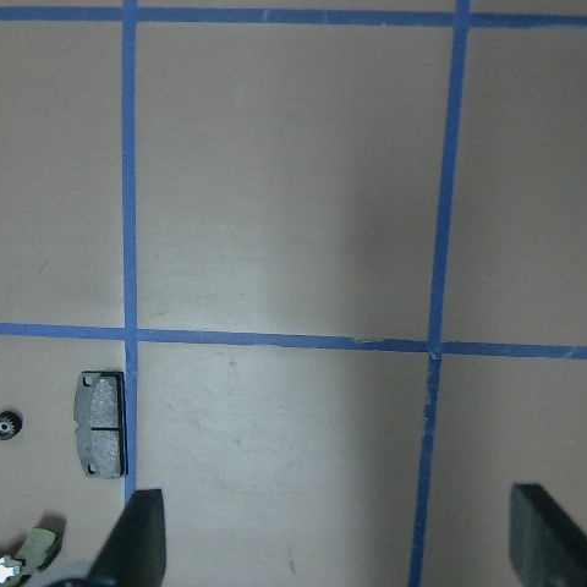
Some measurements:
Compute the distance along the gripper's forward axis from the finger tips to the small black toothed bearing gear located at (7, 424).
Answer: 12 inches
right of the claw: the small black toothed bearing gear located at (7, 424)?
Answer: No
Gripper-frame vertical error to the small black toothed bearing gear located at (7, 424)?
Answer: Down: 3 inches
